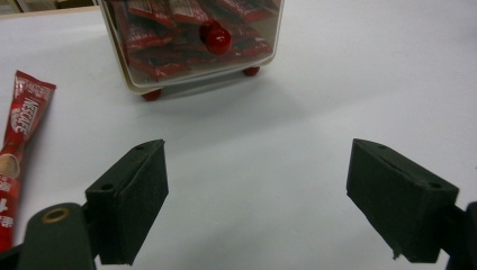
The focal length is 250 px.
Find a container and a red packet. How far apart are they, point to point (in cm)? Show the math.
Container: pixel (185, 42), depth ≈ 17.0 cm
Red packet: pixel (34, 91), depth ≈ 18.5 cm
Gap across the image ≈ 12.3 cm
Depth gap = 18.5 - 17.0 = 1.5 cm
Distance = sqrt(gap across the image^2 + depth gap^2) = sqrt(12.3^2 + 1.5^2) = 12.4 cm
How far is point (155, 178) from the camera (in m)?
0.088
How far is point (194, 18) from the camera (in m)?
0.164
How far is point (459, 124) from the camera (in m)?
0.195
